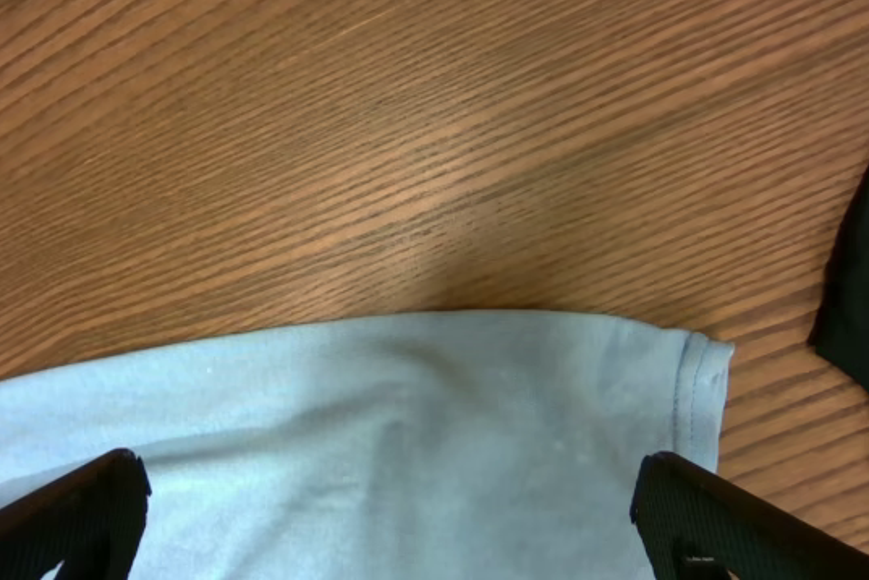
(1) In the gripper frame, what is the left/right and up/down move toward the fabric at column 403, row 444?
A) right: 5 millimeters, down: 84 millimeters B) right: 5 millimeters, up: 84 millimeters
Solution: A
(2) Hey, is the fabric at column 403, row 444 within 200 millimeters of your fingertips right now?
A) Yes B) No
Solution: A
